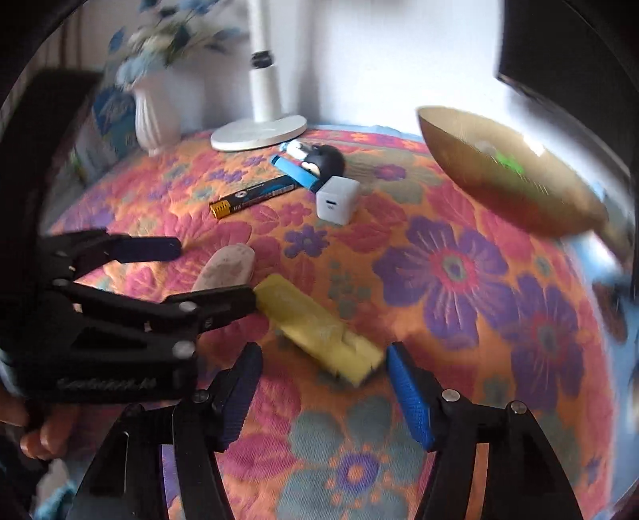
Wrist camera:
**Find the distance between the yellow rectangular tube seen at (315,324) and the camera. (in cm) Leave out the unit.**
11.8

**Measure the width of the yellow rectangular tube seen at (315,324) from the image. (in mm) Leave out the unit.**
23

